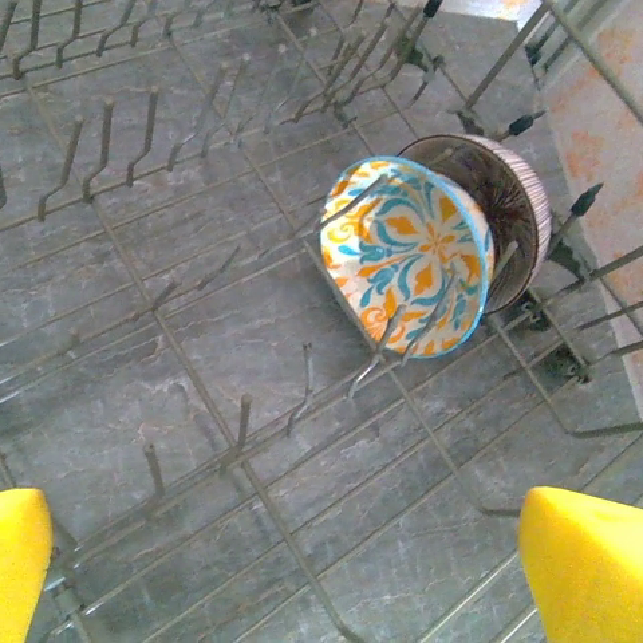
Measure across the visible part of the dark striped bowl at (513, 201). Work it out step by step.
Real size ≈ 9.3 cm
Opposite edges: (452, 135), (531, 279)
Apparent size = √((531 - 452)² + (279 - 135)²) = 164 px
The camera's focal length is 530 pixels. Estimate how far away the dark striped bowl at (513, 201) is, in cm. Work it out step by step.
Distance from the camera = focal length × real size / apparent size = 530 × 9.3 / 164 = 30.1 cm
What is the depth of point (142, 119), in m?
0.399
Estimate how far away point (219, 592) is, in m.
0.299
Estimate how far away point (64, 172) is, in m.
0.289
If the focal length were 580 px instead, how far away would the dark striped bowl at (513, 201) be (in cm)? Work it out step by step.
Distance from the camera = focal length × real size / apparent size = 580 × 9.3 / 164 = 32.9 cm
